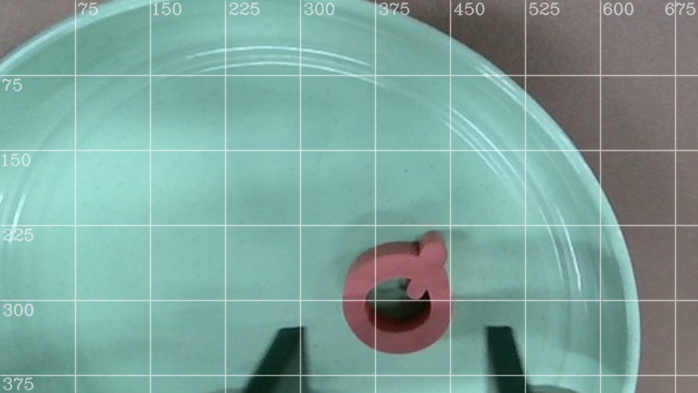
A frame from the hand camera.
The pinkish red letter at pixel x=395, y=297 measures three centimetres across.
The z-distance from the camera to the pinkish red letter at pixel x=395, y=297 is eighteen centimetres.
